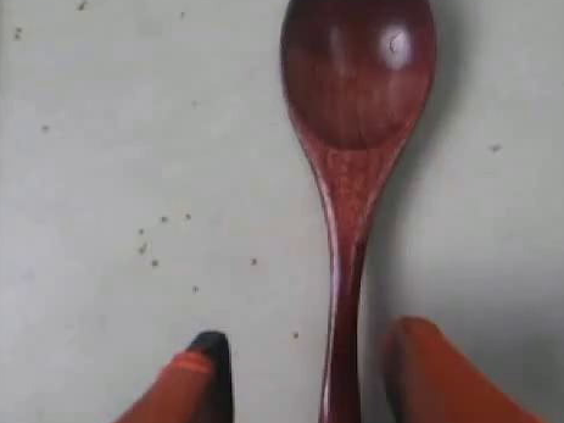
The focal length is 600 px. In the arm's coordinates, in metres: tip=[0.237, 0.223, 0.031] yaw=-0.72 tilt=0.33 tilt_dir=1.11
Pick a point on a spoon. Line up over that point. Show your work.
Spoon: at (358, 29)
Spot straight below the gripper: (321, 343)
Error right in the picture: about 0.007 m
Error up in the picture: about 0.078 m
Picture right, in the arm's axes = (cos(yaw), sin(yaw)) = (cos(-0.72), sin(-0.72)) = (0.752, -0.659)
Picture up, in the arm's axes = (-sin(yaw), cos(yaw)) = (0.659, 0.752)
Move = error right * picture right + error up * picture up = 0.007 * (0.752, -0.659) + 0.078 * (0.659, 0.752) = (0.057, 0.054) m
Goal = tip + move = (0.237, 0.223) + (0.057, 0.054) = (0.294, 0.277) m
Length of the move = sqrt(0.057^2 + 0.054^2) = 0.079 m
Already lined up (within 0.02 m)? 0.079 >= 0.02, so no
